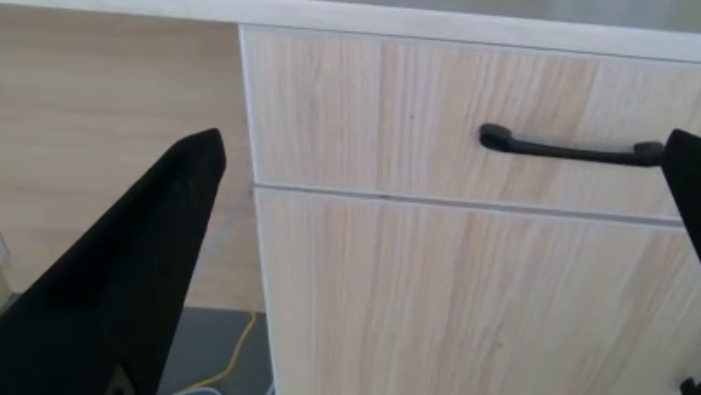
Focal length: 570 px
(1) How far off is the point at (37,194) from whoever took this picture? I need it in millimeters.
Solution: Roughly 1152 mm from the viewpoint.
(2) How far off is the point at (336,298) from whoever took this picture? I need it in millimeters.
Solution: Roughly 517 mm from the viewpoint.
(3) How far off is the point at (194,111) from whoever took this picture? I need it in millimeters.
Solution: Roughly 968 mm from the viewpoint.
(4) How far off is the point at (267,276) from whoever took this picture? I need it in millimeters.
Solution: Roughly 509 mm from the viewpoint.
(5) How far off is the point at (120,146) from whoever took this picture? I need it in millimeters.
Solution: Roughly 1040 mm from the viewpoint.
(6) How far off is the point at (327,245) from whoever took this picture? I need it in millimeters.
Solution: Roughly 476 mm from the viewpoint.
